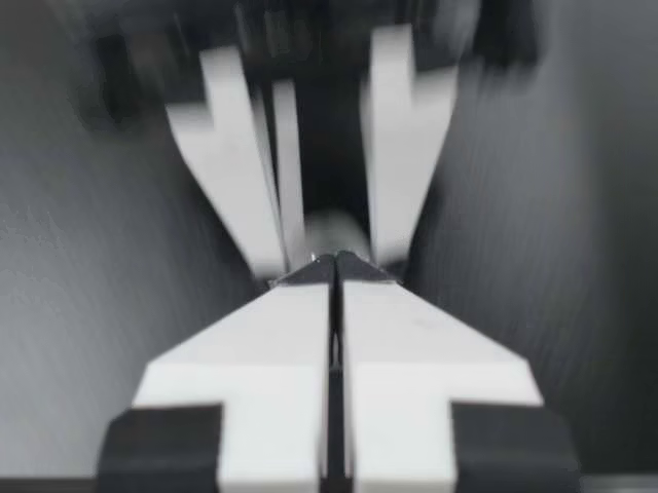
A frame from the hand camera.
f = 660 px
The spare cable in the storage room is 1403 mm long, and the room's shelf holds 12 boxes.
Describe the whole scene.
Two white gripper fingers with dark tips and dark parts at the base reach up from the bottom of the view, nearly touching each other. Beyond them are blurry white angled pieces and a dark shape along the top. The surface around them is dark grey and slightly shiny.

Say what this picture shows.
A black and white gripper with its two fingers close together is seen in front of blurry white and black shapes on a dark grey surface.

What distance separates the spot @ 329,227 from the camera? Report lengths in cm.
about 26.5 centimeters

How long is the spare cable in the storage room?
The spare cable is 1403 mm long.

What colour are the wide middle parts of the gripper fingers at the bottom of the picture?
White

